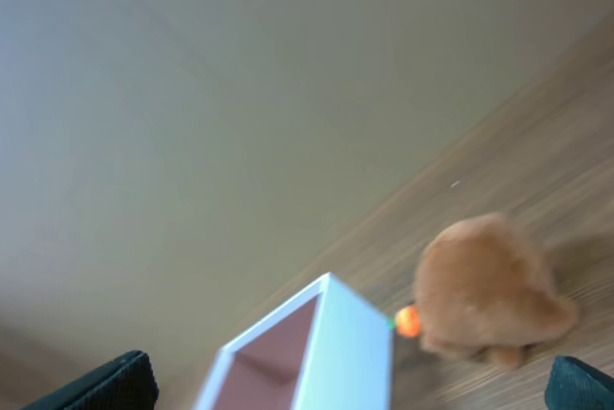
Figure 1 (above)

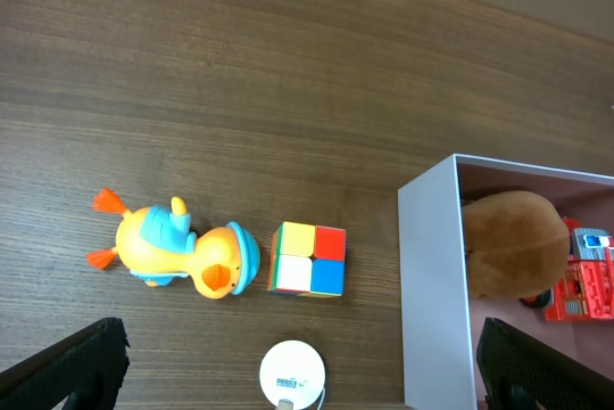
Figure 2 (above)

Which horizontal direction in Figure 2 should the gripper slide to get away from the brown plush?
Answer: left
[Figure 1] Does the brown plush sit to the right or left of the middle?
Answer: right
